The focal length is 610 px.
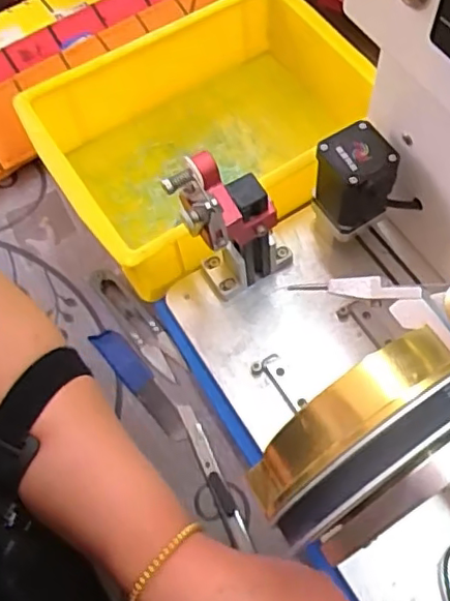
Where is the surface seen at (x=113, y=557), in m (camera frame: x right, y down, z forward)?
(-0.053, 0.123, 0.312)

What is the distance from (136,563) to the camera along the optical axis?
31.1 cm

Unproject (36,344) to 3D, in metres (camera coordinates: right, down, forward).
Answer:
(-0.105, 0.024, 0.360)

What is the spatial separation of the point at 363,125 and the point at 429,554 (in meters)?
0.27

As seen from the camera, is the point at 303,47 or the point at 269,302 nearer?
the point at 269,302

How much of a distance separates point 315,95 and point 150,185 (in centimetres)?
17.5

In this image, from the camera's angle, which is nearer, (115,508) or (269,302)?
(115,508)

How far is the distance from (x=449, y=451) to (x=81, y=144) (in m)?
0.43

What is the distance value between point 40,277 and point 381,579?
1.098 feet

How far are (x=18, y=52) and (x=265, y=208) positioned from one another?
0.34m

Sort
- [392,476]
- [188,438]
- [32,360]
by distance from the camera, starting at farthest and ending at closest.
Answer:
[188,438] > [32,360] > [392,476]

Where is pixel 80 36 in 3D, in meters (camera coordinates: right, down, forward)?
(-0.134, -0.246, 0.573)

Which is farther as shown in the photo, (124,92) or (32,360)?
(124,92)

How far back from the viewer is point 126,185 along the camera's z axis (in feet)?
1.69

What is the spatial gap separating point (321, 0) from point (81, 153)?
27.8 cm

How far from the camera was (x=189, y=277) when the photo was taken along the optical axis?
0.47 metres

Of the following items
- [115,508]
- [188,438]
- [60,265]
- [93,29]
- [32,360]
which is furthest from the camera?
[93,29]

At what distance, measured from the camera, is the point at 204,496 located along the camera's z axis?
1.367 feet

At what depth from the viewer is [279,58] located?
0.55 metres

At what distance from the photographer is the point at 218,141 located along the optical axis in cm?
54.5

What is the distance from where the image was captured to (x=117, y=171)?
53.5 centimetres

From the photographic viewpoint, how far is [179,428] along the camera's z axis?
43.7 cm

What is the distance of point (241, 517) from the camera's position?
406mm
